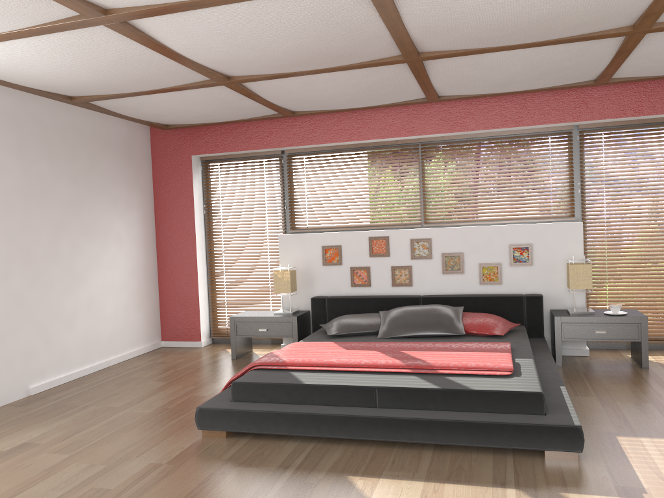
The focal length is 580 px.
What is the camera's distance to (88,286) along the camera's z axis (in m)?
5.35

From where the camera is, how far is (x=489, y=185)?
5645 mm

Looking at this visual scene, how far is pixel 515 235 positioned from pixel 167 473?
3649 millimetres

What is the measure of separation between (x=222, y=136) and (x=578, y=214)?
3.67m

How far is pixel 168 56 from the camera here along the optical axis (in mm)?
3604

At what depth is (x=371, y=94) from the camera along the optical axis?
476cm

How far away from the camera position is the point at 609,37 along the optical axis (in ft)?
11.9

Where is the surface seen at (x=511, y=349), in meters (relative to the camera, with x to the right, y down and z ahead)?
(1.29, 0.73, 4.14)

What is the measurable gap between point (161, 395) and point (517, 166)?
3.81 m

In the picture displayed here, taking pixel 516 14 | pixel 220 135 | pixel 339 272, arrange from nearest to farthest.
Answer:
pixel 516 14 → pixel 339 272 → pixel 220 135

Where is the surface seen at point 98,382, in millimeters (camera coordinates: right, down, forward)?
(-2022, 1153, 4974)

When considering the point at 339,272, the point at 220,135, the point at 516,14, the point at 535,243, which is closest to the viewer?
the point at 516,14

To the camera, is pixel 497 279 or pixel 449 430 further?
pixel 497 279

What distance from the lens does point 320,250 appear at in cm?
580

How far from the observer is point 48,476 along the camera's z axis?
303cm

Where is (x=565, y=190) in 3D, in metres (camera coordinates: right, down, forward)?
(2.19, -0.54, 5.39)

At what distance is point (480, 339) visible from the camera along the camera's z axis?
4.55m

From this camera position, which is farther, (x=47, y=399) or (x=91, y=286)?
(x=91, y=286)

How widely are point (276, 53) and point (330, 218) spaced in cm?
272

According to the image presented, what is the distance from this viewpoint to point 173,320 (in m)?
6.41

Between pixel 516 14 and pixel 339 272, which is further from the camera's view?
pixel 339 272

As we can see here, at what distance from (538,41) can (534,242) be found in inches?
82.1

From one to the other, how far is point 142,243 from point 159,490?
3.79 meters
